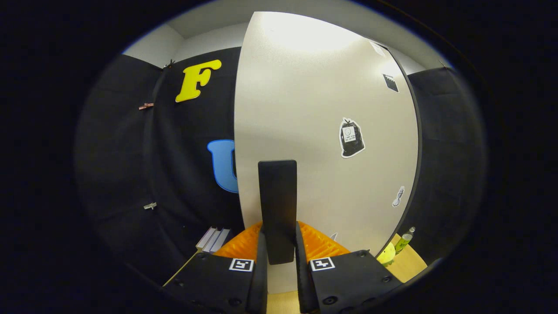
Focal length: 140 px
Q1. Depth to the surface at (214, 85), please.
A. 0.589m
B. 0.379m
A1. A

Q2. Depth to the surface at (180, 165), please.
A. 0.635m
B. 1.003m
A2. A

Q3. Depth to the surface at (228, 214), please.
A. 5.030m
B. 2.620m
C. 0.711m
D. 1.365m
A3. C

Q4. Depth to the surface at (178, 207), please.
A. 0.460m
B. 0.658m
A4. B

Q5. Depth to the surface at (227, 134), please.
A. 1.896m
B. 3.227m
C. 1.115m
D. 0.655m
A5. D

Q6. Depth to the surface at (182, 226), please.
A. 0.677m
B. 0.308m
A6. A

